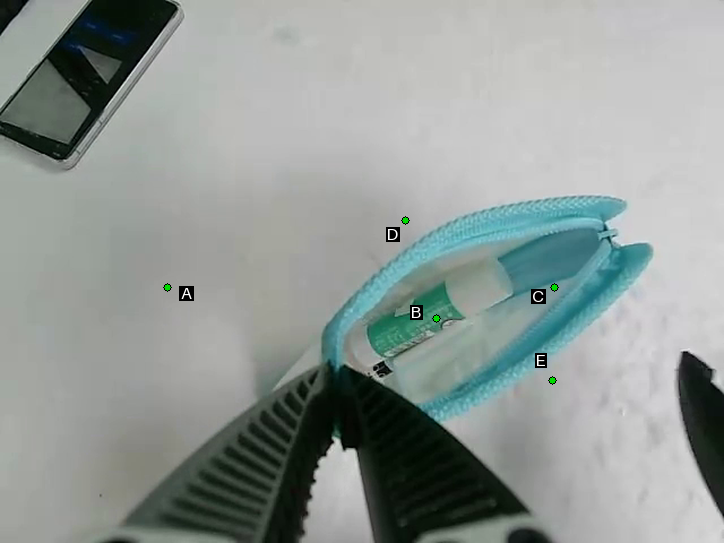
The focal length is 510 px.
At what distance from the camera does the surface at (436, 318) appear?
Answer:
7.2 inches
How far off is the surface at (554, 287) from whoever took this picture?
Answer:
6.9 inches
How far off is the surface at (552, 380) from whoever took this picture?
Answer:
11.1 inches
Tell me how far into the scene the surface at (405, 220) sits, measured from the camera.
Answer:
12.3 inches
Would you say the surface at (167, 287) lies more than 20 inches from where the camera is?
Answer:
no
